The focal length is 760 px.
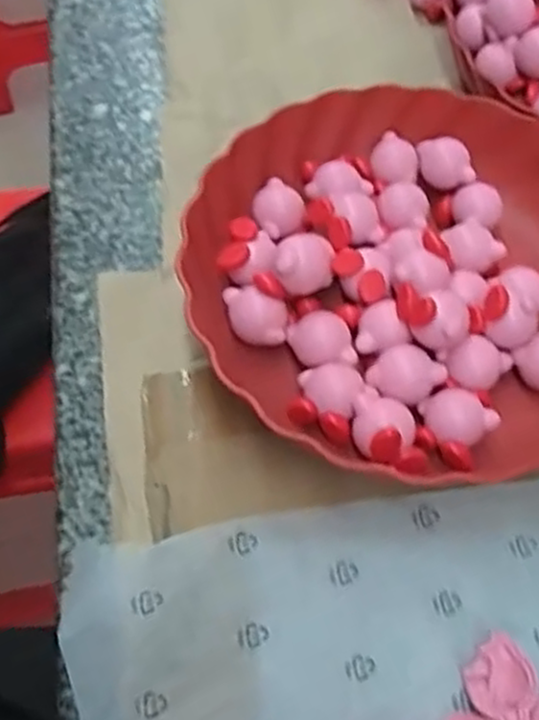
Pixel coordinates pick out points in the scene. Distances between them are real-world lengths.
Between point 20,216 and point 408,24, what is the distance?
1.211 feet

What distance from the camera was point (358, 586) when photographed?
0.33 meters

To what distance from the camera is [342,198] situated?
410 mm

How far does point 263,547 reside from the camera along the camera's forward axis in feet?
1.10

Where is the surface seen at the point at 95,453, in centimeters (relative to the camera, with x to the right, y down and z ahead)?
(-8.1, 4.4, 37.1)

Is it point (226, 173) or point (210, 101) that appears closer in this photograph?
point (226, 173)

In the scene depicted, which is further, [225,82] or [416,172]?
[225,82]

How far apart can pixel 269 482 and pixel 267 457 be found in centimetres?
1.3

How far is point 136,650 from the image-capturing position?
314 millimetres

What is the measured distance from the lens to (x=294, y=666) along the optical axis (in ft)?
1.03

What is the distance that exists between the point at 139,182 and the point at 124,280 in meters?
0.07

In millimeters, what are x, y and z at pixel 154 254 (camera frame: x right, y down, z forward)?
(-63, -59, 428)

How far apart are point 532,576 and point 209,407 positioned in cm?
16.9

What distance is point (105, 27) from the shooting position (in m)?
0.52

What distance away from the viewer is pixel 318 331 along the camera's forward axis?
1.216 feet

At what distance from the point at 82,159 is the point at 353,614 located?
302 millimetres

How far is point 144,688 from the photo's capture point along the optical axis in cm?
31.0

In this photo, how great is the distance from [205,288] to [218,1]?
0.874 ft

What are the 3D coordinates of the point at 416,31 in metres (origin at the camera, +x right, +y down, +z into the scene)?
(0.110, -0.247, 0.549)

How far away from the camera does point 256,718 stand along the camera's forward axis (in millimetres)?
306

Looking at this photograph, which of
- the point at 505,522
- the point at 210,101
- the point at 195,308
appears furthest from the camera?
the point at 210,101

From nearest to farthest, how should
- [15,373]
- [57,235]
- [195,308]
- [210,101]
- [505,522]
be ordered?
[505,522]
[195,308]
[57,235]
[210,101]
[15,373]
